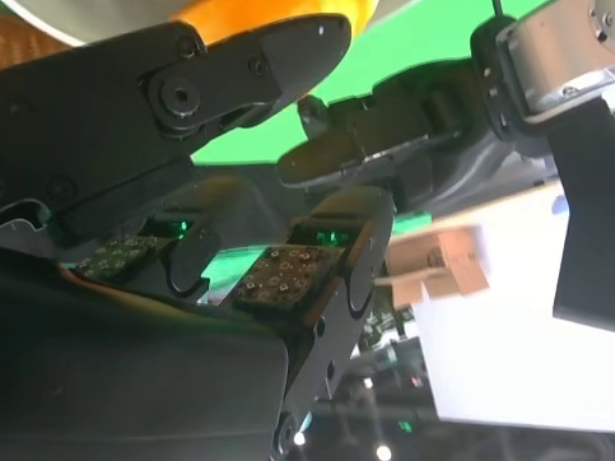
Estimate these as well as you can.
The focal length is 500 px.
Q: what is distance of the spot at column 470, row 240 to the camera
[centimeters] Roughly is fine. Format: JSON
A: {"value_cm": 243}
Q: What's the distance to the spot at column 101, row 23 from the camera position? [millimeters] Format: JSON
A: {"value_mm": 228}
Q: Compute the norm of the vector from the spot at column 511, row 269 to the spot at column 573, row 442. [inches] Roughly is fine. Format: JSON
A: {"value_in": 115}
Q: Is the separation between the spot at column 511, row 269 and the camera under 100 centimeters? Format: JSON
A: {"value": false}
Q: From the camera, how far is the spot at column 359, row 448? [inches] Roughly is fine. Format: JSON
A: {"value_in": 207}
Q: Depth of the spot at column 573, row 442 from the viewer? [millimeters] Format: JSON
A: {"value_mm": 4379}
